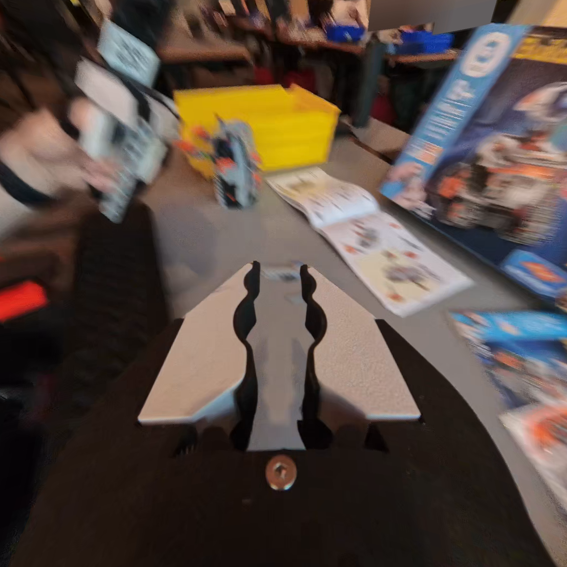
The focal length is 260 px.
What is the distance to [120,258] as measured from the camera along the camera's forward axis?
1.069 feet

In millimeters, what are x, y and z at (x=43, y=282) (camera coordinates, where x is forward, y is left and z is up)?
(419, 379, 2)

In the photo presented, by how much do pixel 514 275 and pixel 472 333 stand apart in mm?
98

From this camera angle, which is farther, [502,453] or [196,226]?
[196,226]

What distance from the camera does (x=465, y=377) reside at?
0.811ft

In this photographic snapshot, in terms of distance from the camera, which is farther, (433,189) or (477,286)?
(433,189)

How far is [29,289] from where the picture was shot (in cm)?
41.7

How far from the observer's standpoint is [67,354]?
0.771 feet

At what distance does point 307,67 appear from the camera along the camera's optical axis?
11.463 feet

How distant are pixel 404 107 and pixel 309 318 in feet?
9.722

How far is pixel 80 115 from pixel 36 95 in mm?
4436

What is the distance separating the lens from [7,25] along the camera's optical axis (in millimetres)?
2448

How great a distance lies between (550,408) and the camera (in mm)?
226

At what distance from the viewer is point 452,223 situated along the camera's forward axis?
359mm

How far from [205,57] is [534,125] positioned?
5.300 feet

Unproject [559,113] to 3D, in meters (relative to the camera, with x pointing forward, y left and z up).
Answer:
(0.276, -0.287, 0.176)

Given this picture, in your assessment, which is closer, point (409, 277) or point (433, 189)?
point (409, 277)

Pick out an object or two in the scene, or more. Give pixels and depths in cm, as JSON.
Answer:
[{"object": "table", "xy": [209, 232], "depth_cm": 40.0}, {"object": "open booklet", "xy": [362, 236], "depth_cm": 38.5}, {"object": "toy box", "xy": [515, 144], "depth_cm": 30.4}]
